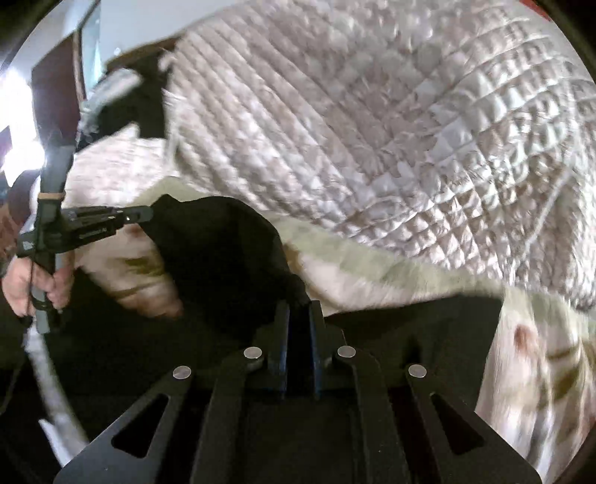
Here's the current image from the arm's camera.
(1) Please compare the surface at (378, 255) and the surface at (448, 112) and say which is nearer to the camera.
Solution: The surface at (448, 112)
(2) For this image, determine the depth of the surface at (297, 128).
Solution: 35.4 cm
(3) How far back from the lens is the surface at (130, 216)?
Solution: 21.3 cm
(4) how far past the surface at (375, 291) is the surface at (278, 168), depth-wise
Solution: 10.7 cm
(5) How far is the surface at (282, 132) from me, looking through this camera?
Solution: 36.7 cm
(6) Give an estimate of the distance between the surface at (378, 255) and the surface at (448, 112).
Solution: 23.4 cm
